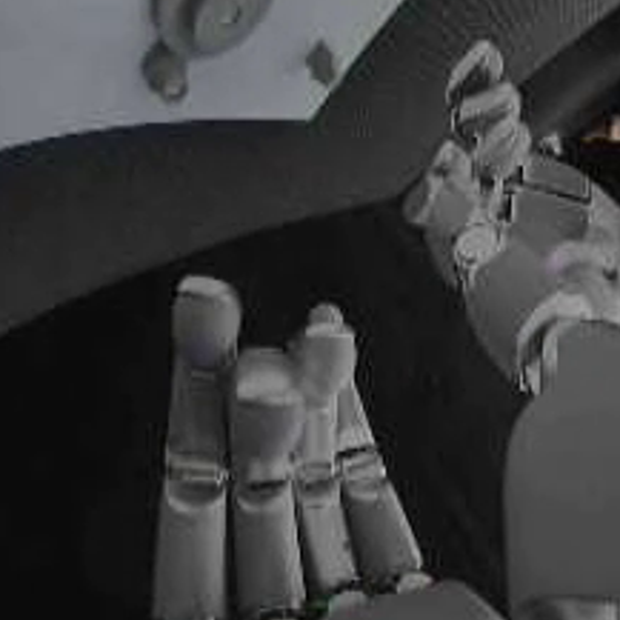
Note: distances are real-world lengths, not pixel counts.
distance from the point at column 327, row 55 to the point at column 421, row 507 is roughly 0.98m
Going straight from the point at column 227, row 152 to the point at column 318, row 130 covers 0.10m.
Depth comparison of the point at column 318, row 130 and the point at column 327, row 55: the farther is the point at column 318, row 130.
Comparing the point at column 372, row 267 and the point at column 290, row 270, the more distant object is the point at column 372, row 267.
The distance from the point at column 290, row 270 to the point at column 335, row 98 is 0.66m.
